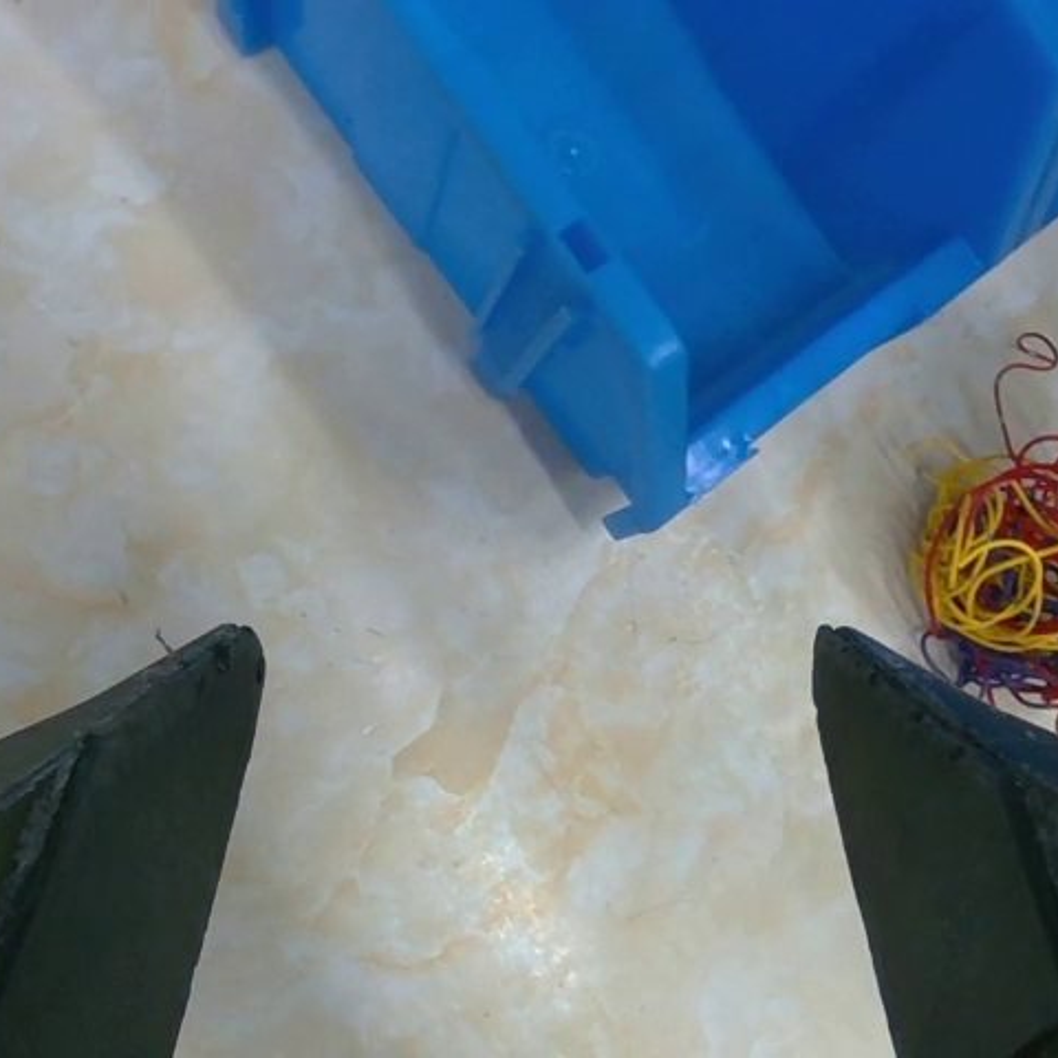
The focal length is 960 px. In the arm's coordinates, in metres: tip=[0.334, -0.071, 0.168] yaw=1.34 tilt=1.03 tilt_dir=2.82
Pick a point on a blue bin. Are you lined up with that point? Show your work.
Blue bin: at (702, 186)
Going straight down, the gripper lands at: (453, 662)
Gap right in the image ~ 0.085 m
Gap up in the image ~ 0.168 m
Image right, in the arm's axes = (cos(yaw), sin(yaw)) = (cos(1.34), sin(1.34)) = (0.229, 0.973)
Image up, in the arm's axes = (-sin(yaw), cos(yaw)) = (-0.973, 0.229)
Move = gap right * image right + gap up * image up = 0.085 * (0.229, 0.973) + 0.168 * (-0.973, 0.229) = (-0.144, 0.121) m
New position = tip + move = (0.334, -0.071) + (-0.144, 0.121) = (0.190, 0.050) m
Distance to move = sqrt((-0.144)**2 + 0.121**2) = 0.188 m
Lined up (within 0.02 m)? 0.188 >= 0.02, so no
